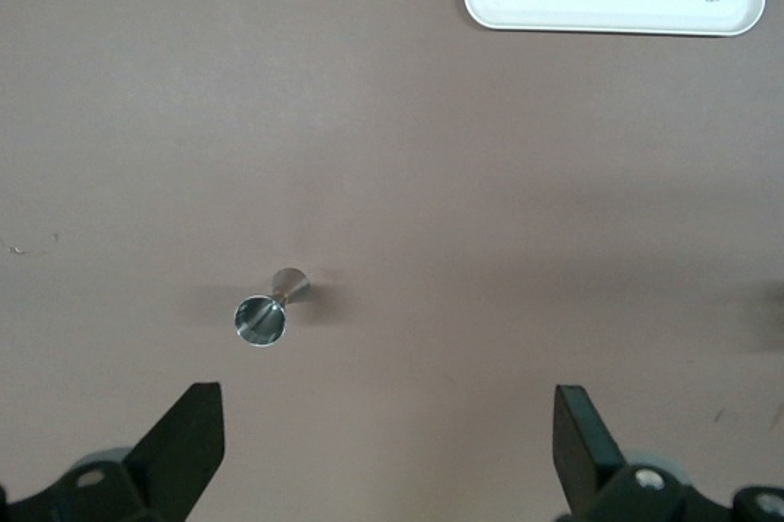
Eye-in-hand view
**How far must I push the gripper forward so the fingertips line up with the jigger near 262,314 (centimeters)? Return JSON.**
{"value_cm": 33.9}

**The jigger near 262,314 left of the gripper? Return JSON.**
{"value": true}

